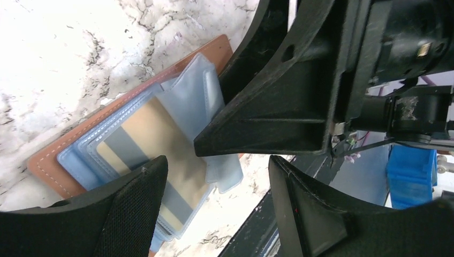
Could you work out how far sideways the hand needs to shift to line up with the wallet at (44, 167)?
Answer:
That's 8.6 centimetres to the left.
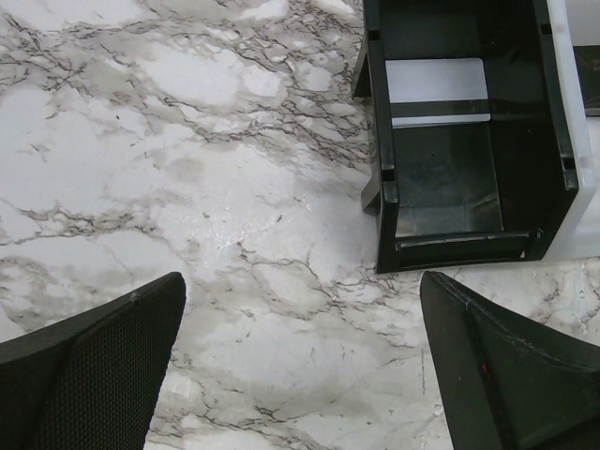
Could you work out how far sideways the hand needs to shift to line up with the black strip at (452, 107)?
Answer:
That's 11.2 centimetres to the right.
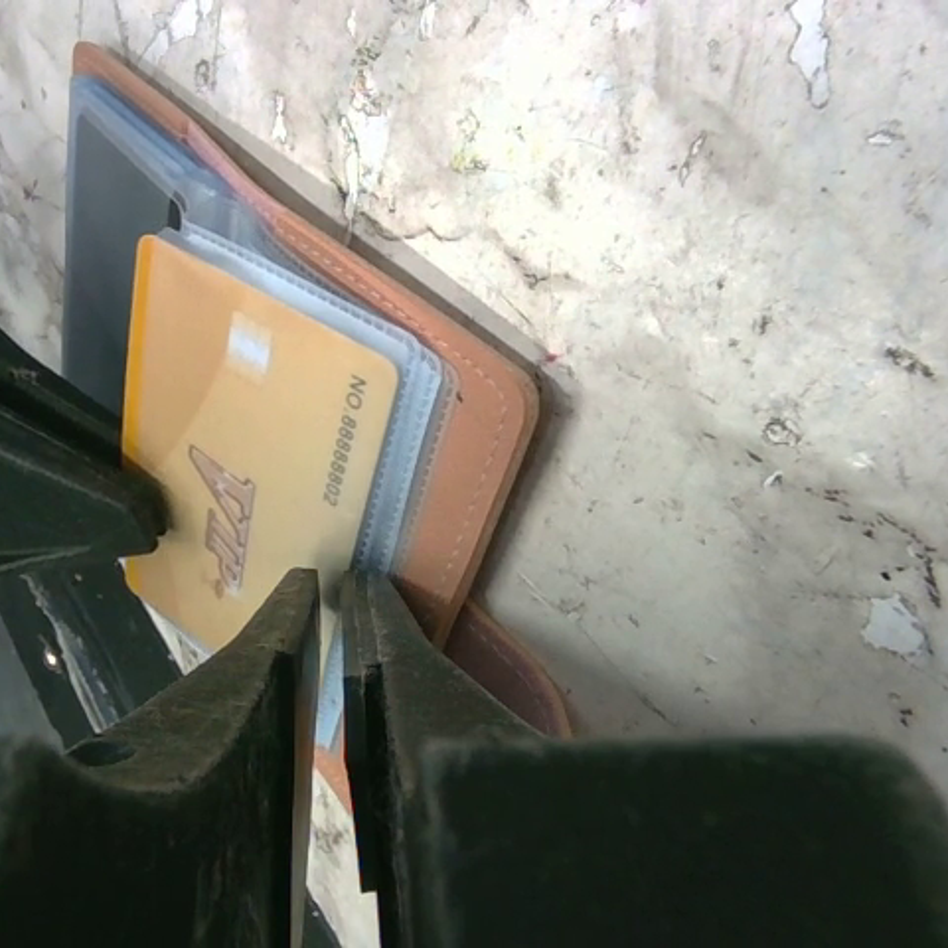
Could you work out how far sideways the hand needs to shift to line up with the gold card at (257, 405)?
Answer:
That's 1.4 centimetres to the left.
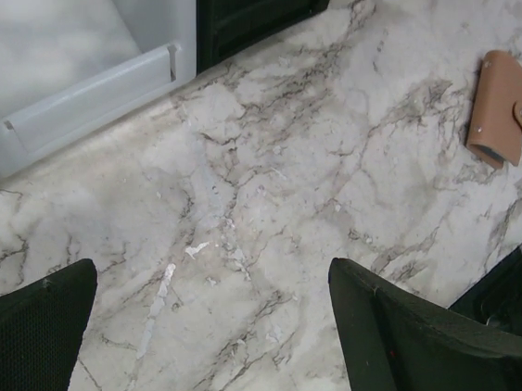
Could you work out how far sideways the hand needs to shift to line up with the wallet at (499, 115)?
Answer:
That's 28.6 centimetres to the right.
